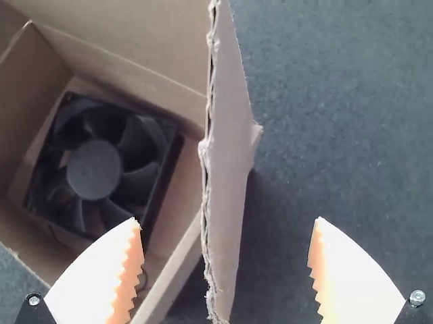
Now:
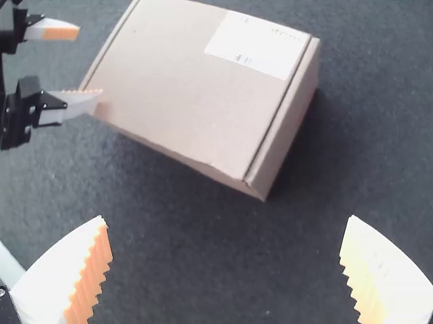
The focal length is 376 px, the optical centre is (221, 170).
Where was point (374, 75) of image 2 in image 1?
[327, 138]
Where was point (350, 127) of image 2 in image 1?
[287, 216]
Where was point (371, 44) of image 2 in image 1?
[326, 92]
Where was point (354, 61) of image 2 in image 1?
[301, 117]
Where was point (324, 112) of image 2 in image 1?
[252, 194]
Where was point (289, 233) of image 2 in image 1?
out of view
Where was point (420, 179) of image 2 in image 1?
hidden
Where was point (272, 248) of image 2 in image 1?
out of view
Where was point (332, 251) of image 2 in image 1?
out of view
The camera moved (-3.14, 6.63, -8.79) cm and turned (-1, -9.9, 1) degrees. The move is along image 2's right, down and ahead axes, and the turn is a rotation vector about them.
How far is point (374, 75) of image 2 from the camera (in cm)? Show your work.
Same point in image 1: (327, 138)
Lens distortion: too large to triangulate
Depth by eye ≈ 33.5 cm
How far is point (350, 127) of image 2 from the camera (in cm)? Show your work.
Same point in image 1: (287, 216)
Lens distortion: too large to triangulate
Depth by eye ≈ 33.0 cm
